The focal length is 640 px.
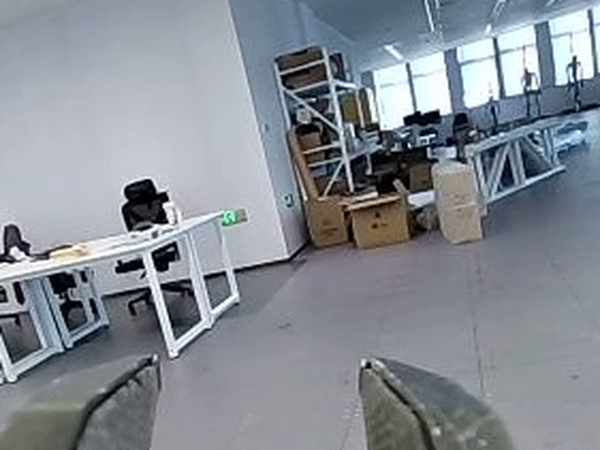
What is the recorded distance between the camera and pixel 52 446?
0.207ft

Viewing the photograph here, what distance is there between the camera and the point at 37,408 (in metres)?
0.071

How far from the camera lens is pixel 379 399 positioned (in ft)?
0.293

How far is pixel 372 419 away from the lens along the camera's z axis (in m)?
0.091

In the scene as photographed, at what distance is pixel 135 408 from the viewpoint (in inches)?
3.21
